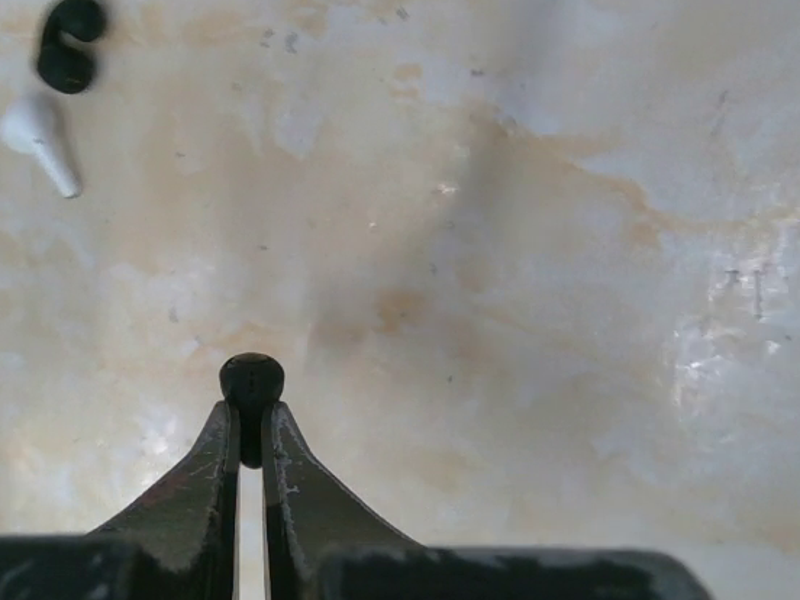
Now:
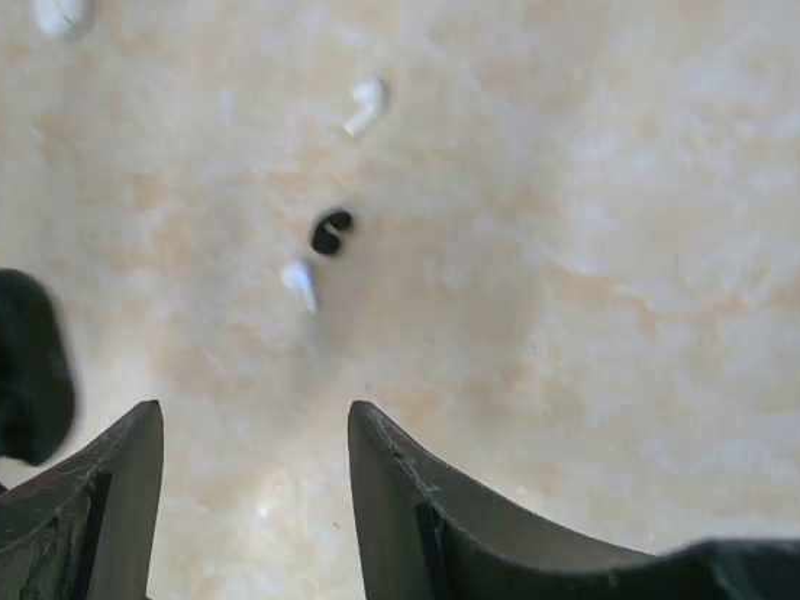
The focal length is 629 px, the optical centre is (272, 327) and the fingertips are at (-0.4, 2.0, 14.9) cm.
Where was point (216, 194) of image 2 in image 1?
out of view
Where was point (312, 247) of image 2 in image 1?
[40, 74]
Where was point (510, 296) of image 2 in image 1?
[397, 168]
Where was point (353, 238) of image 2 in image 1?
[114, 48]
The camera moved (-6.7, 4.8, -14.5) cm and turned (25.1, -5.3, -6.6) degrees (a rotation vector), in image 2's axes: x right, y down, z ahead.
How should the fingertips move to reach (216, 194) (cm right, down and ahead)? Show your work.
Match in image 1: out of view, so can't triangulate
Depth by eye ≈ 39.3 cm
Right of the camera = (x - centre x) · depth / focal length = (216 - 272) · 39.3 / 629 = -3.5 cm
Down from the camera = (y - centre y) · depth / focal length = (194 - 327) · 39.3 / 629 = -8.3 cm
Offset = (right, down, depth) - fingertips = (-3.5, -8.3, 39.3) - (-0.4, 2.0, 14.9) = (-3.1, -10.3, 24.4) cm
Is that point where the fingertips would close? no
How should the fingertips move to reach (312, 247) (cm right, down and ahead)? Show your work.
Match in image 1: (40, 74)
Lens distortion: small
Corrected for the turn = (40, 74) rotated by (-25.1, 5.3, 6.6) degrees = (132, 345)
Parallax in x = 132 - 312 = -180 px
Pixels from centre = 132 - 272 = -140 px
Depth = (focal length · move right - pixels from centre · move ahead) / parallax = (629 · (-6.7) - (-140) · (-14.5)) / (-180) = (-4214.3 - 2030) / (-180) = -6244.3 / (-180) = 34.7 cm
Right of the camera = (x - centre x) · depth / focal length = (312 - 272) · 34.7 / 629 = 2.2 cm
Down from the camera = (y - centre y) · depth / focal length = (247 - 327) · 34.7 / 629 = -4.4 cm
Offset = (right, down, depth) - fingertips = (2.2, -4.4, 34.7) - (-0.4, 2.0, 14.9) = (2.6, -6.4, 19.8) cm
Is that point where the fingertips would close? no
